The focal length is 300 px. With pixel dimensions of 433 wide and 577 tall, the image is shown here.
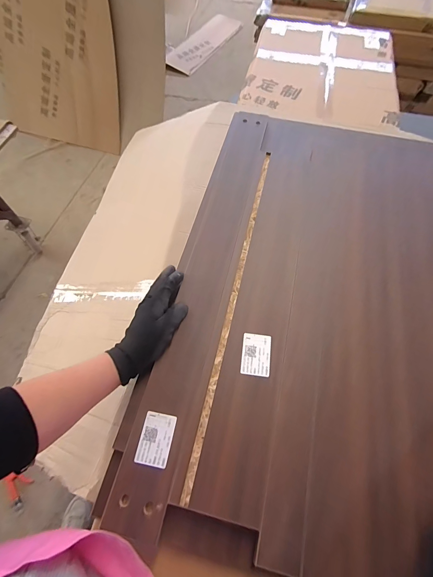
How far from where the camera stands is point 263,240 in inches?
20.30

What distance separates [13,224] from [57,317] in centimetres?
111.2

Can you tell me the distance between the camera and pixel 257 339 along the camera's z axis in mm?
436

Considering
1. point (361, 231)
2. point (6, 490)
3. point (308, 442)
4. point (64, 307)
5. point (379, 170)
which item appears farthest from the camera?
point (6, 490)

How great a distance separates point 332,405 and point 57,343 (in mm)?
540

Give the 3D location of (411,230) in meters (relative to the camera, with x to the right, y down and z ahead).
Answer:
(0.352, -0.105, 0.537)

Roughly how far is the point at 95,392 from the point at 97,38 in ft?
6.955

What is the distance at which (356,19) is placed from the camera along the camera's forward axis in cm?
163.4

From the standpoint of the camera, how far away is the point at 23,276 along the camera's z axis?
1.534 meters

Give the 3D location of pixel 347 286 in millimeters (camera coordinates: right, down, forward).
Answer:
(212, -4, 480)

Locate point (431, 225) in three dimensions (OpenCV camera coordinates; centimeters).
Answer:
(38.9, -11.4, 53.7)

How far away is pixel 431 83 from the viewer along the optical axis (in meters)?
1.793

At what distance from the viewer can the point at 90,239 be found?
752 mm

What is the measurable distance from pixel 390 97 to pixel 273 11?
1.543 m

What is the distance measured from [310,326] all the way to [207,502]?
26.4 centimetres

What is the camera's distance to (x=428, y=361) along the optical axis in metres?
0.431

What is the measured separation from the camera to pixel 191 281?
478mm

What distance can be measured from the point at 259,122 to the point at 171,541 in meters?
0.762

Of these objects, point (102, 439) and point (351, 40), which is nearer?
point (102, 439)

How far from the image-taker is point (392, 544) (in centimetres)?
33.1

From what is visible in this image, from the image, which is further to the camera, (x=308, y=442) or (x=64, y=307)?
(x=64, y=307)

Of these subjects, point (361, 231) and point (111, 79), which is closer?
point (361, 231)

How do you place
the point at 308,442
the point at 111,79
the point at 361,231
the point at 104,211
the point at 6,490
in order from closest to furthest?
the point at 308,442, the point at 361,231, the point at 104,211, the point at 6,490, the point at 111,79
